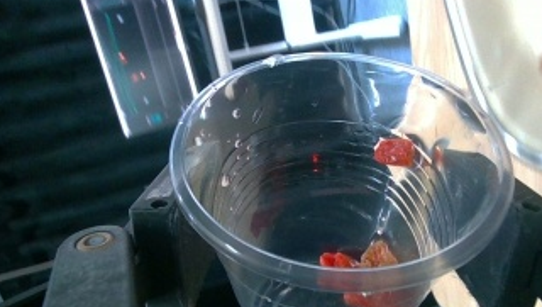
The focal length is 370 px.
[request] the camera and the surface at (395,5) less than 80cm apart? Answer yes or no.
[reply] No
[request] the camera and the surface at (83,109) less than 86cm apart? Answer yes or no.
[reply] No
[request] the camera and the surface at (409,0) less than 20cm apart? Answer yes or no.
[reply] No
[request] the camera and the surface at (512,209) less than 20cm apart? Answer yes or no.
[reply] Yes
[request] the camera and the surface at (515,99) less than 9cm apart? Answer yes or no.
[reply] No
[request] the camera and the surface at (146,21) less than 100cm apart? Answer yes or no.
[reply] No
